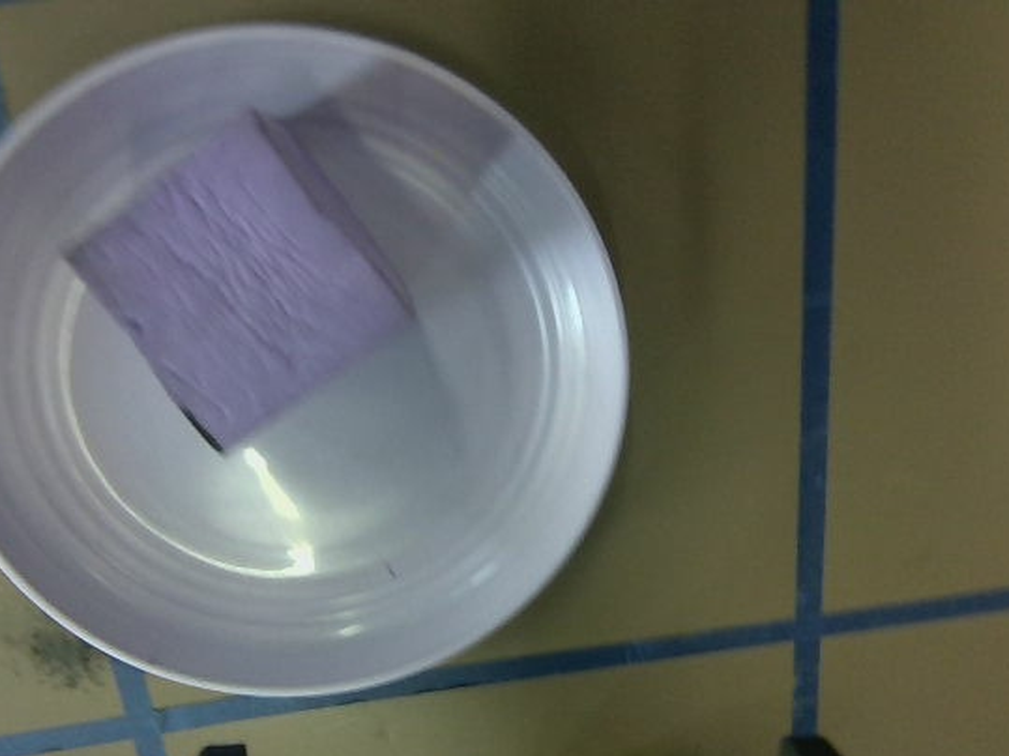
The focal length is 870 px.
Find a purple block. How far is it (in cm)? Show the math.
Position in the image: (244, 276)
Endpoints: (163, 174), (322, 383)
Size in pixels = √((322 - 163)² + (383 - 174)²) = 263 px
True size ≈ 5.9 cm
Distance from the camera = focal length × true size / size in pixels = 870 × 5.9 / 263 = 19.5 cm
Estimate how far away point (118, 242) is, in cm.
19.7
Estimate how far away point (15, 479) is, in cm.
25.9
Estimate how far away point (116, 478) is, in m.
0.273
